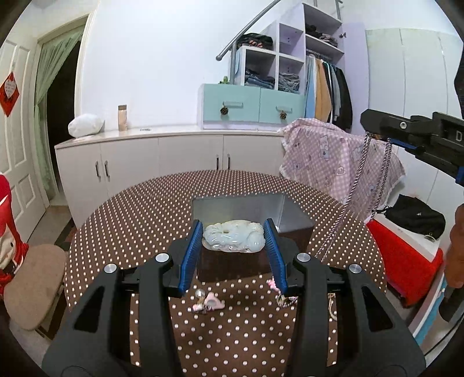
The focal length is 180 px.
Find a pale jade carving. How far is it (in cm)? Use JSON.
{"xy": [234, 236], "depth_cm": 10.9}
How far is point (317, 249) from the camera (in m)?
0.241
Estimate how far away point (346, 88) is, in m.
1.118
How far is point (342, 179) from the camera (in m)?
0.738
